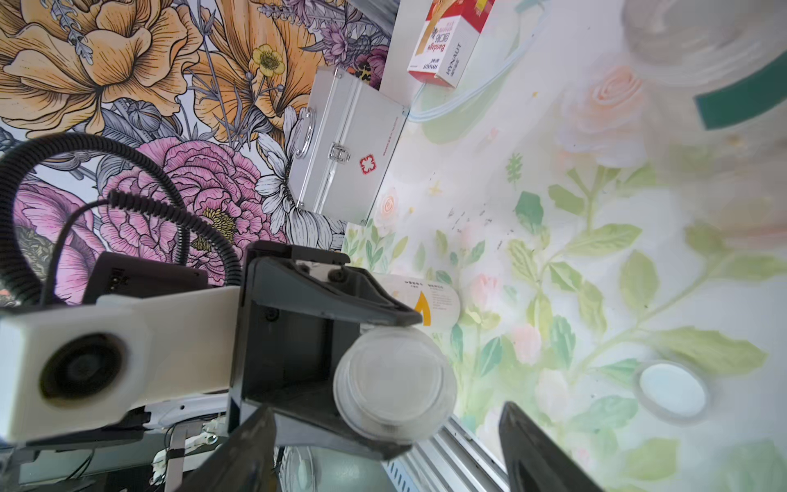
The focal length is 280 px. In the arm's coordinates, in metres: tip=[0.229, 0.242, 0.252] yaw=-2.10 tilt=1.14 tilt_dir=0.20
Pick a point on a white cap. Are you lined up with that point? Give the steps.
White cap: pixel (394, 381)
Going straight down, the gripper lands at: (391, 413)
Offset right in the picture ≈ 0.000 m
Offset up in the picture ≈ 0.009 m
Picture right, in the arm's axes = (cos(yaw), sin(yaw)) = (cos(-2.10), sin(-2.10)) = (-0.505, -0.863)
Picture up, in the arm's axes = (-sin(yaw), cos(yaw)) = (0.863, -0.505)
Move = offset right * picture right + offset up * picture up = 0.000 * (-0.505, -0.863) + 0.009 * (0.863, -0.505) = (0.008, -0.005) m
Target = tip + move = (0.229, 0.242) + (0.008, -0.005) = (0.237, 0.237) m
Distance to move = sqrt(0.008^2 + (-0.005)^2) = 0.009 m
Lined up (within 0.02 m)? 0.009 < 0.02, so yes
